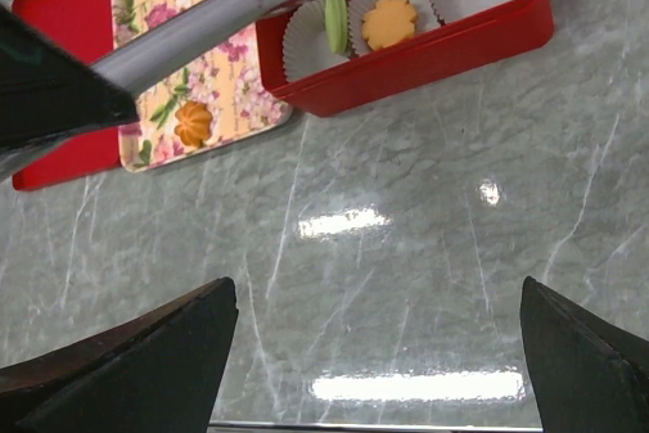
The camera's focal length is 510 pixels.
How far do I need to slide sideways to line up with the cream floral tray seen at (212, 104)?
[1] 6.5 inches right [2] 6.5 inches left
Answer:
2
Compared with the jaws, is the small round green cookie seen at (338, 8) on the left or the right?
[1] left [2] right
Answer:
1
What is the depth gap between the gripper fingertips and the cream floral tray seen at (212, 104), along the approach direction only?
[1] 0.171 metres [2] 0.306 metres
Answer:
2
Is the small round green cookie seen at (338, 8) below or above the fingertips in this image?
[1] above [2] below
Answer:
1
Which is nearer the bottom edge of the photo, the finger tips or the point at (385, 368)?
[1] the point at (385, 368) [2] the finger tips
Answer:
1
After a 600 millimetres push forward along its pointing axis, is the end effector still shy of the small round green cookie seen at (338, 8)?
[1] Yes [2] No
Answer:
2
